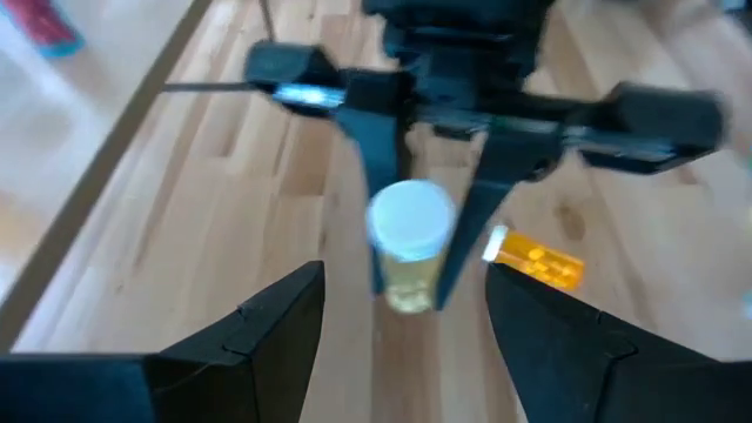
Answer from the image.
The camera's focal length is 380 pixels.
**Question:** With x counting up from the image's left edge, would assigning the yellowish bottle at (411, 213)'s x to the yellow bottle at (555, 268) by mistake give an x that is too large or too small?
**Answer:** too small

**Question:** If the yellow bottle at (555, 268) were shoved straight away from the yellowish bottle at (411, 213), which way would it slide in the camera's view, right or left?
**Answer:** right

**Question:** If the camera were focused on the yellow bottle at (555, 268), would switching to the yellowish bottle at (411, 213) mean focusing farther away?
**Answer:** no

